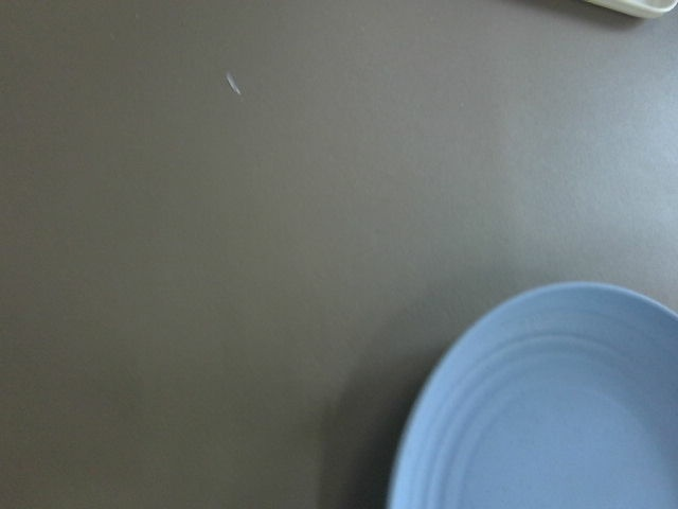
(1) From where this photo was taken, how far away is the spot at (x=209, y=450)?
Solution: The depth is 19.3 cm.
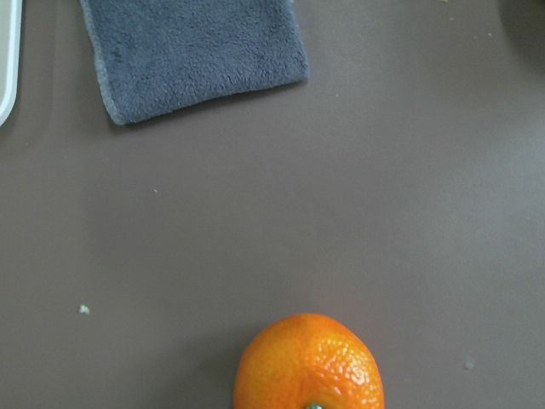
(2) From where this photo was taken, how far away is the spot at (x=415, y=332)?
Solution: The depth is 22.6 cm.
